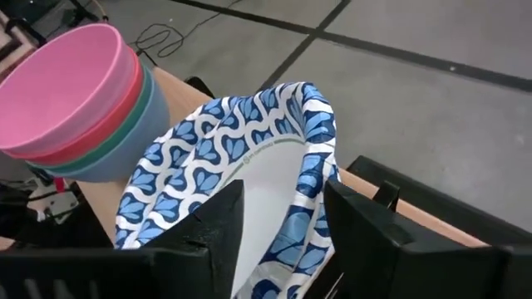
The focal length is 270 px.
From the middle of the image, which direction, left or right, should a sideways sweep go so that it meets the red bowl @ (93, 137) on its way to the border?
a) right
b) left
Answer: b)
Is the pixel column number of the red bowl @ (93, 137) lower than that of the image's centre column?
a) yes
b) no
Answer: a)
